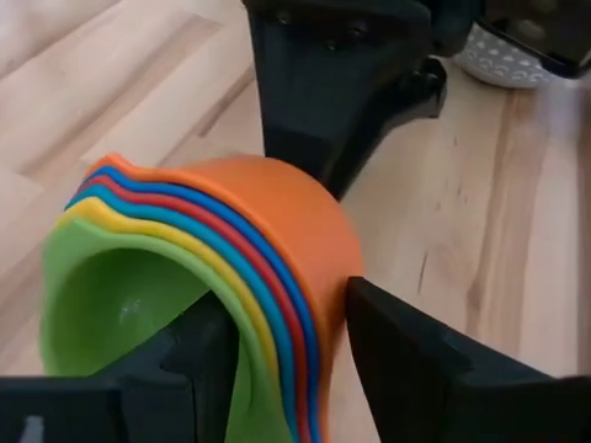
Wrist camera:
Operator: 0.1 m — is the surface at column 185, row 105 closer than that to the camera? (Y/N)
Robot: N
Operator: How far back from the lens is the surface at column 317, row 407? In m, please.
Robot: about 0.098 m
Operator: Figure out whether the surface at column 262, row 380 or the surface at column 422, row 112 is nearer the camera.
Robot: the surface at column 262, row 380
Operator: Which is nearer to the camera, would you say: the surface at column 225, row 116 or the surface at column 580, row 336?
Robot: the surface at column 580, row 336
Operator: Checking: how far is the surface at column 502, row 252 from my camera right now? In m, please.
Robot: about 0.232 m
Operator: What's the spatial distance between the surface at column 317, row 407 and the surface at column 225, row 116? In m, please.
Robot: about 0.210 m
